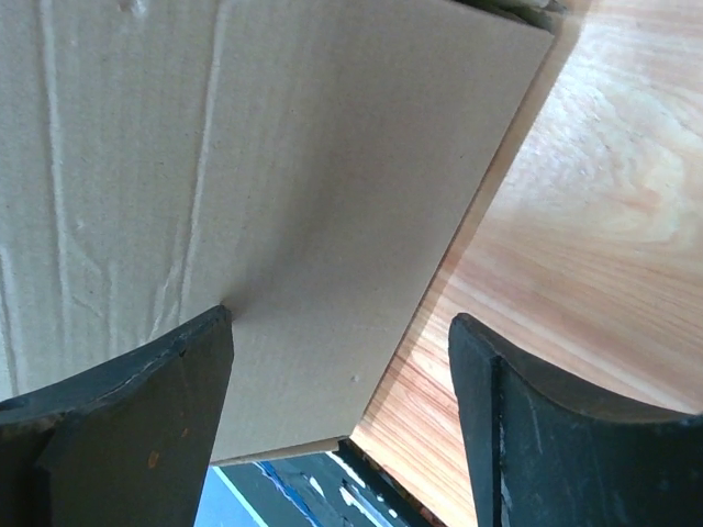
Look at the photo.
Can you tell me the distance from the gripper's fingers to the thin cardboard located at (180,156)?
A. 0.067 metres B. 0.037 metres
A
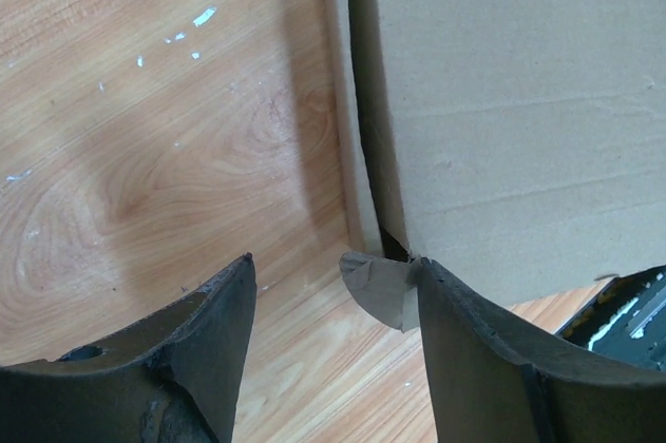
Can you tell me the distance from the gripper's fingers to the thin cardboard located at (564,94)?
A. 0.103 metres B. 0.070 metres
A
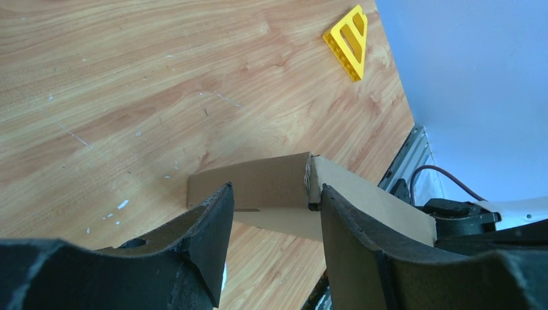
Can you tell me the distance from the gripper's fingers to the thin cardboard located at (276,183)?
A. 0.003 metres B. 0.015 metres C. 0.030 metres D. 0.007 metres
C
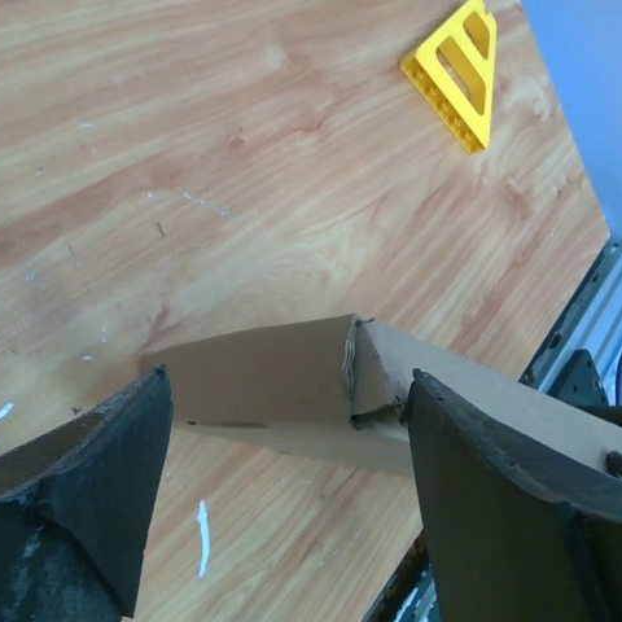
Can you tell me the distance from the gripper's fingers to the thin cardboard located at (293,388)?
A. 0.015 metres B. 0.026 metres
B
